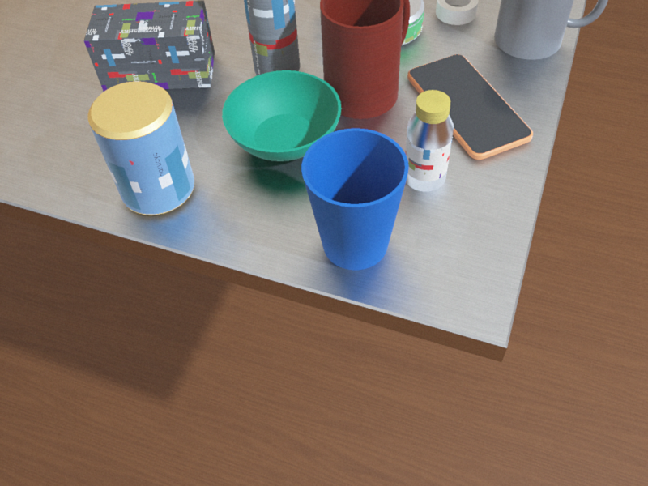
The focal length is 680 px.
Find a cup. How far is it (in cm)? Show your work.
Location: (355, 181)
Opposite edges: (344, 129), (381, 259)
Size in the image = √((381 - 344)² + (259 - 129)²) = 135 px
Physical size ≈ 12.2 cm
Distance = focal length × physical size / size in the image = 680 × 12.2 / 135 = 61.5 cm
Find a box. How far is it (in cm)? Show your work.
Location: (151, 44)
Opposite edges: (87, 49), (212, 43)
Size in the image = √((212 - 87)² + (49 - 43)²) = 125 px
Physical size ≈ 13.6 cm
Distance = focal length × physical size / size in the image = 680 × 13.6 / 125 = 74.0 cm
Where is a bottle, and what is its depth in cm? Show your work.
Location: (429, 141)
Opposite edges: (407, 138), (450, 142)
Size in the image = √((450 - 407)² + (142 - 138)²) = 43 px
Physical size ≈ 4.0 cm
Distance = focal length × physical size / size in the image = 680 × 4.0 / 43 = 63.3 cm
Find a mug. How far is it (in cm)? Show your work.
Location: (364, 53)
Opposite edges: (322, 59), (399, 59)
Size in the image = 399 - 322 = 77 px
Physical size ≈ 7.9 cm
Distance = focal length × physical size / size in the image = 680 × 7.9 / 77 = 69.8 cm
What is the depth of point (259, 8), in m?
0.689
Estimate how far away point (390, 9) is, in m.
0.694
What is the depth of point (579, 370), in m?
1.247
